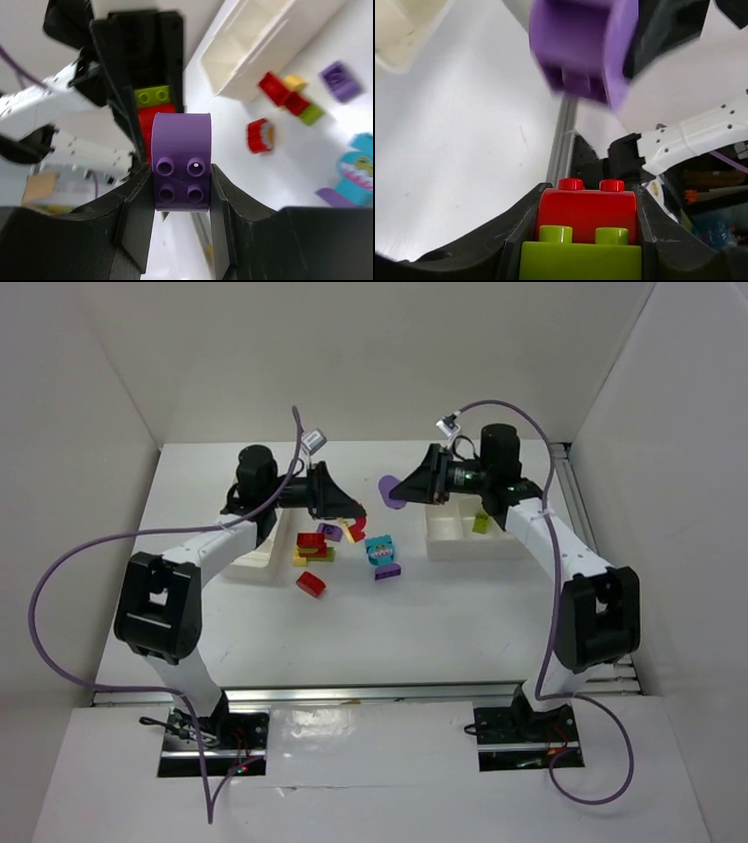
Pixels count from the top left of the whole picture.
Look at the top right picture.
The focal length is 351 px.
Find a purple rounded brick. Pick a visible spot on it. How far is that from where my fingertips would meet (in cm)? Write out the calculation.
Where the fingertips would meet: at (585, 194), depth ≈ 14.9 cm
Purple rounded brick: at (586, 36), depth ≈ 13.3 cm
Ahead = object depth - fingertip depth = 13.3 - 14.9 = -1.6 cm
Right of the fingertips ≈ 0.1 cm
Down from the fingertips ≈ -6.1 cm
Distance = sqrt(ahead^2 + right^2 + down^2) = sqrt((-1.6)^2 + 0.1^2 + (-6.1)^2) = 6.3 cm
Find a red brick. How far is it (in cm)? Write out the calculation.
Position in the image: (586, 215)
Edges: (538, 210), (636, 212)
Span in pixels = sqrt((636 - 538)^2 + (212 - 210)^2) = 98 px
Actual span ≈ 3.1 cm
Depth = focal length * actual span / span in pixels = 351 * 3.1 / 98 = 11.1 cm
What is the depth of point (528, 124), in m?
0.59
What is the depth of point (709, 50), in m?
0.75
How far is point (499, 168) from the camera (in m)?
0.49
